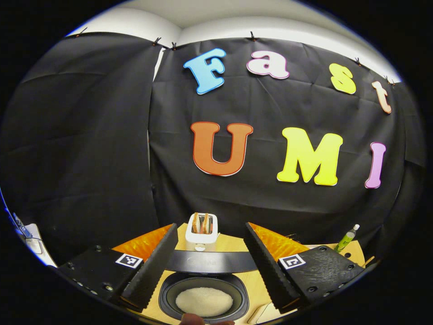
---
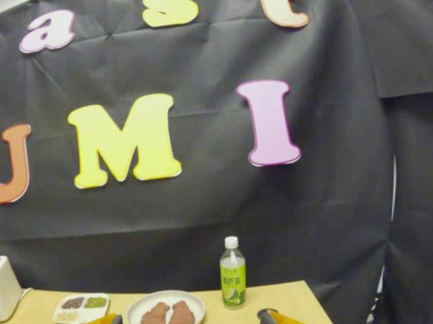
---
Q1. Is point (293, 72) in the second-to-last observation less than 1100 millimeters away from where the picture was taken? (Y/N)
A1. Y

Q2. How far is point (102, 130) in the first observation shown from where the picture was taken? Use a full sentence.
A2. Seen from the camera, point (102, 130) in the first observation shown lies at a depth of 542 millimeters.

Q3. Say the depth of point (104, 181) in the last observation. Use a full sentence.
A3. By my estimate, point (104, 181) in the last observation is 811 millimeters from the camera.

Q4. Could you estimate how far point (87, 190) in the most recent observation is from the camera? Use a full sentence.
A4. The estimated depth of point (87, 190) in the most recent observation from the camera is 799 millimeters.

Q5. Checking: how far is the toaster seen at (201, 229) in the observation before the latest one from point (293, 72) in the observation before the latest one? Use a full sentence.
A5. Measured in 3D, the distance from the toaster seen at (201, 229) in the observation before the latest one to point (293, 72) in the observation before the latest one is 927 millimeters.

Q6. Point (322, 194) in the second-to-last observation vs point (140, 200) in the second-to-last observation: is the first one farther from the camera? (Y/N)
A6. N

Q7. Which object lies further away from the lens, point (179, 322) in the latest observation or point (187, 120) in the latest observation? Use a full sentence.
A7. Of the two, point (179, 322) in the latest observation and point (187, 120) in the latest observation, the farther is point (187, 120) in the latest observation.

